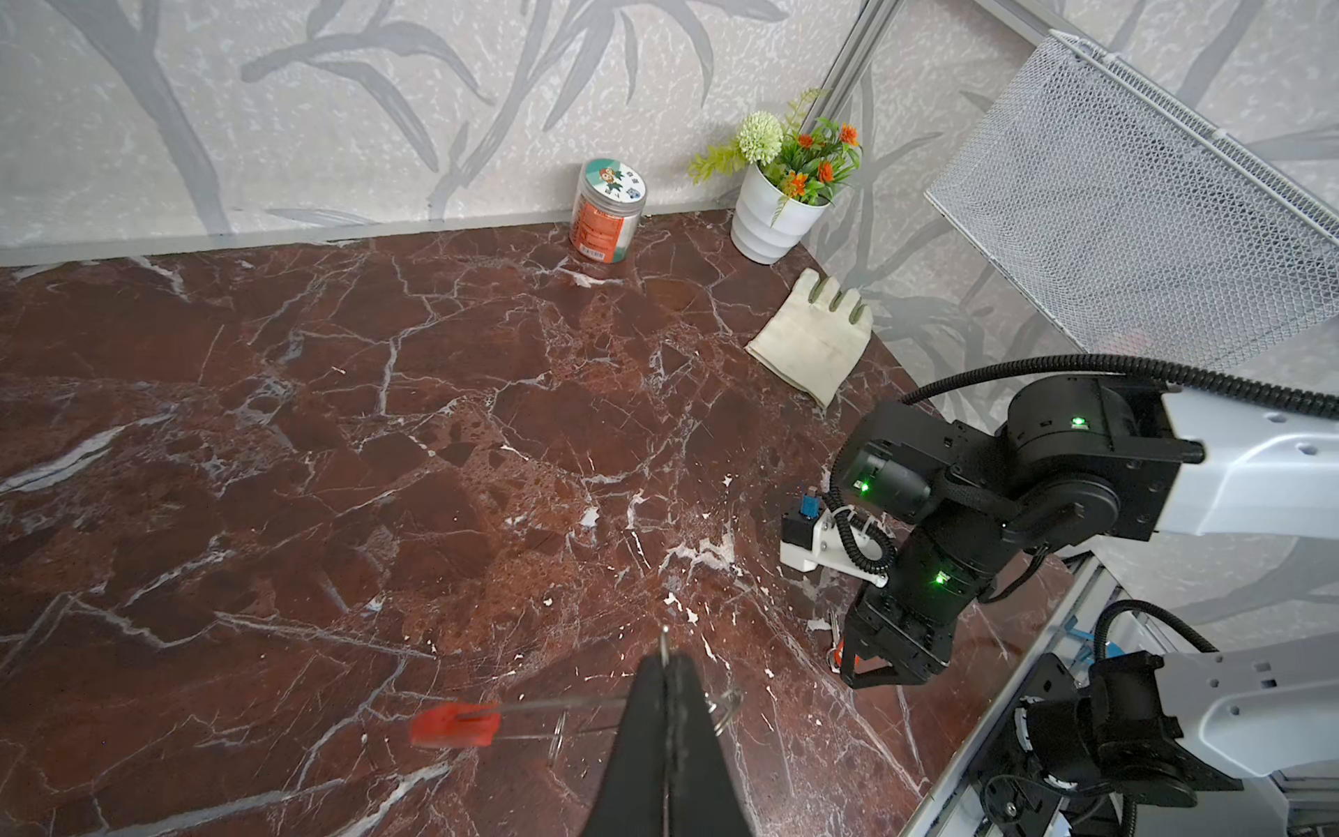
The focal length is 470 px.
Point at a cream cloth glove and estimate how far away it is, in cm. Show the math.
Position in the image: (811, 341)
Opposite edges: (781, 307), (857, 361)
Size in pixels = √((857 - 781)² + (361 - 307)²) = 93 px
Real size ≈ 13.2 cm
Distance from the camera = focal length × real size / size in pixels = 470 × 13.2 / 93 = 66.7 cm
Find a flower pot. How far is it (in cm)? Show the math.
Position in the image: (764, 239)
Opposite edges: (736, 203), (800, 238)
Size in pixels = √((800 - 736)² + (238 - 203)²) = 73 px
Real size ≈ 10.6 cm
Distance from the camera = focal length × real size / size in pixels = 470 × 10.6 / 73 = 68.2 cm
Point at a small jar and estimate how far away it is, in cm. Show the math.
Position in the image: (611, 190)
Opposite edges: (574, 204), (640, 216)
Size in pixels = √((640 - 574)² + (216 - 204)²) = 67 px
Real size ≈ 8.1 cm
Distance from the camera = focal length × real size / size in pixels = 470 × 8.1 / 67 = 56.8 cm
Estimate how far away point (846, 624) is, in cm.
37.3
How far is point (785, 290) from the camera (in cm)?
73.5
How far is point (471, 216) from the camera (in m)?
0.599
